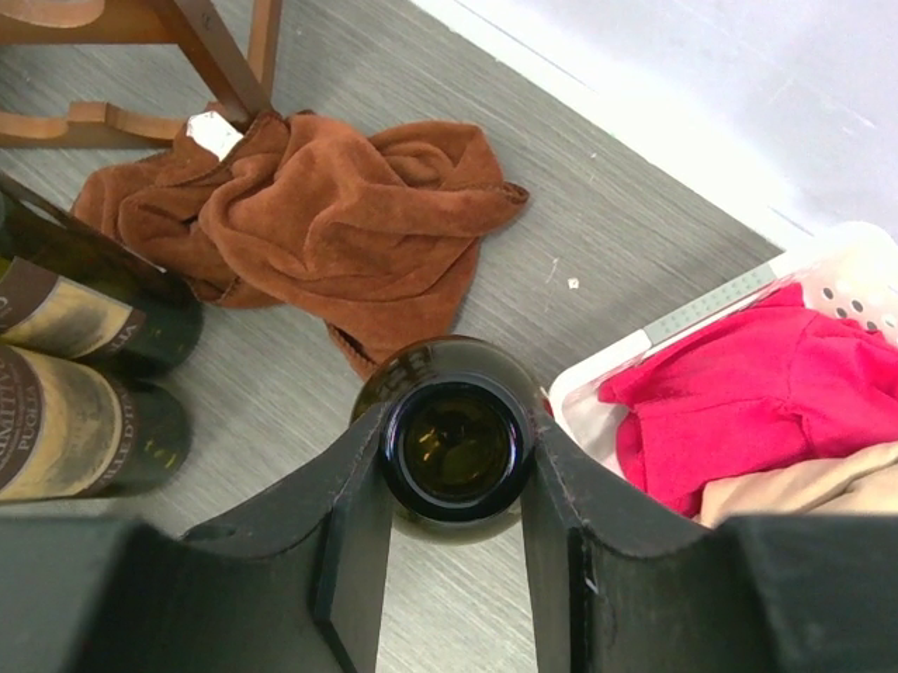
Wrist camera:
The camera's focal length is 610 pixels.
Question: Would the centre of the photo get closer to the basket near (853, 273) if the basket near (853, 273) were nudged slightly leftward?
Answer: yes

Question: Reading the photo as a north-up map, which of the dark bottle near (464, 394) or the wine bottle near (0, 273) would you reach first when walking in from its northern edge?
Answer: the wine bottle

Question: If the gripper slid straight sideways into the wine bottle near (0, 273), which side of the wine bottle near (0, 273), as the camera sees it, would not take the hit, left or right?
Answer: left

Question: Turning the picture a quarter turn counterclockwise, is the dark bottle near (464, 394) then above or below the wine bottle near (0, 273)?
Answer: above

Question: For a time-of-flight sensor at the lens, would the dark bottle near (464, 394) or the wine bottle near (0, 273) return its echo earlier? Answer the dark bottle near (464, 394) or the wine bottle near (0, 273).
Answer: the dark bottle

